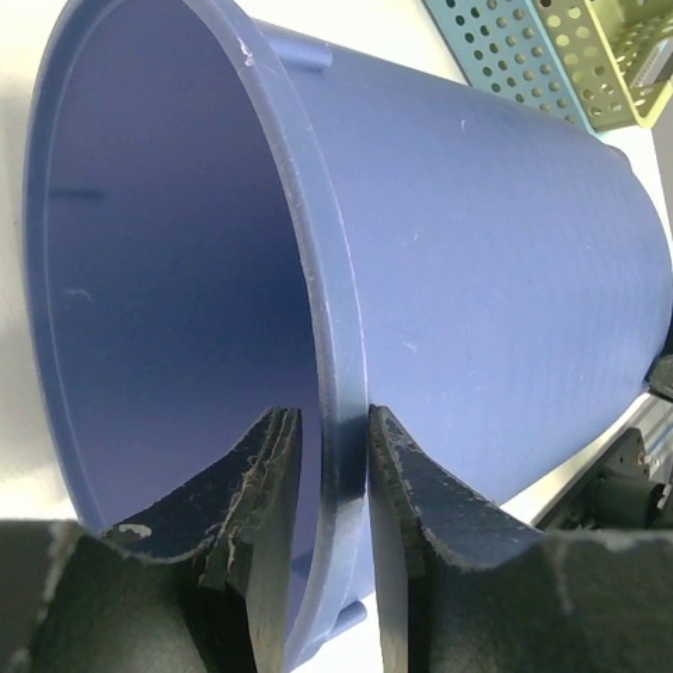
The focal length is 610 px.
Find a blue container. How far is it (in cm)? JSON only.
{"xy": [334, 237], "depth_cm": 12.5}
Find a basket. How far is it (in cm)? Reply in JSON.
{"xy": [627, 41], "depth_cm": 55.0}
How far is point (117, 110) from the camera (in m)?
0.210
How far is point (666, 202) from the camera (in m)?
0.765
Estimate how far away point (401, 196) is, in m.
0.152
